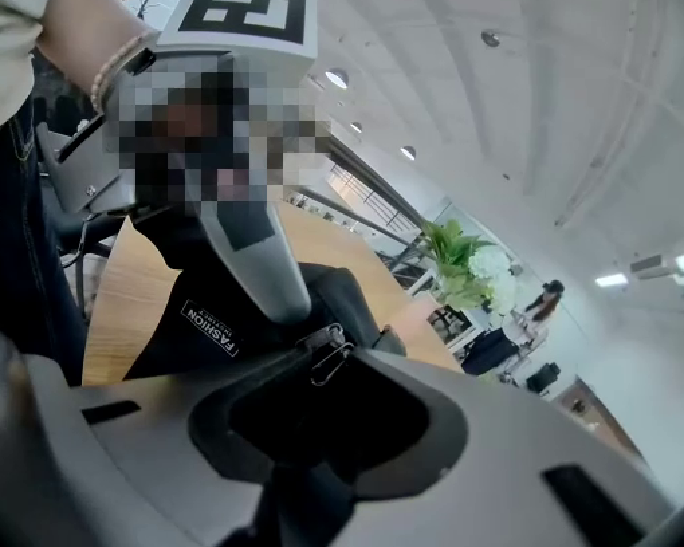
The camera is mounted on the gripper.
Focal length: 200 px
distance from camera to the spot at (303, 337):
12 cm.
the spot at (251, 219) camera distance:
9 cm.
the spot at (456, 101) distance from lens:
300 cm.
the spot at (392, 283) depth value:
72 cm.
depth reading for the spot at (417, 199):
575 cm.
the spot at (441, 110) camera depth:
361 cm.
